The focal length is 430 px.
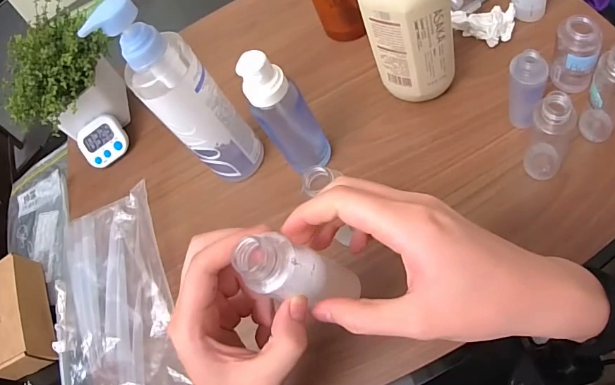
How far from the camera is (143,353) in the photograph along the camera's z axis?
437mm

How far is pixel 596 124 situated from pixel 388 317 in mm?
311

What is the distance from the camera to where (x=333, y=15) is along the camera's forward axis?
49.1 cm

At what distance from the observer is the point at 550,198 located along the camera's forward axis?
36.1 cm

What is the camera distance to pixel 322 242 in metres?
0.298

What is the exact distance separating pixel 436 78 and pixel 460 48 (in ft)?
0.301

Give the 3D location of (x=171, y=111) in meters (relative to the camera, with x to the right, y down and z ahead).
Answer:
(-0.122, -0.068, 0.369)

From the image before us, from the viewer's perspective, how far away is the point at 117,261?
48.8 centimetres

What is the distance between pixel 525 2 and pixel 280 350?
0.446 metres

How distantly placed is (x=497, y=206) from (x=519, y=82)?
0.381ft

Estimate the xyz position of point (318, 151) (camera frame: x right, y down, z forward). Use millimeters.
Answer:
(11, -41, 432)

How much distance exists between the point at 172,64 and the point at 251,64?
0.073 m

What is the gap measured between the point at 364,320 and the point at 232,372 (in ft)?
0.284

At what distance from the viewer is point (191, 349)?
25.1 cm

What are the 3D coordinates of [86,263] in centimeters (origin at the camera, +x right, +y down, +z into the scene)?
(-27.7, 10.0, 49.3)

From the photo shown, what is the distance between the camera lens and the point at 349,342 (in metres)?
0.381

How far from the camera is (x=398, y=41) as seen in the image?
14.04 inches

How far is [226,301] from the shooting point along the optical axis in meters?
0.296
